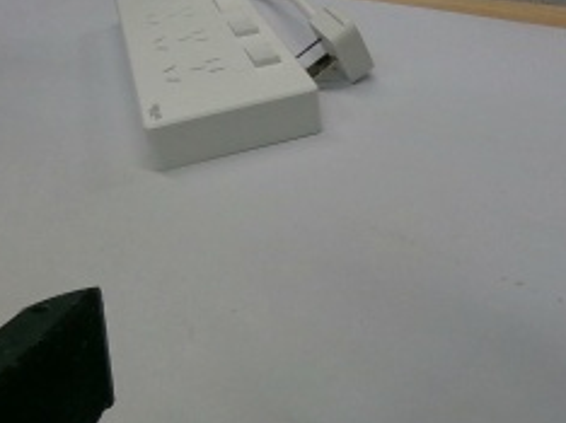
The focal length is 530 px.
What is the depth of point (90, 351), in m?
0.089
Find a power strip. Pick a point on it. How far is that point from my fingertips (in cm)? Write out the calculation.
Where the fingertips would meet: at (347, 301), depth ~ 11.2 cm
Power strip: at (226, 90), depth ~ 25.7 cm
Forward = object depth - fingertip depth = 25.7 - 11.2 = 14.5 cm
Right of the fingertips ~ -4.8 cm
Down from the fingertips ~ -9.4 cm
Distance = sqrt(forward**2 + right**2 + down**2) = sqrt(14.5**2 + (-4.8)**2 + (-9.4)**2) = 17.9 cm
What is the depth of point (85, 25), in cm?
40.9
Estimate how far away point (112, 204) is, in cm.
24.1
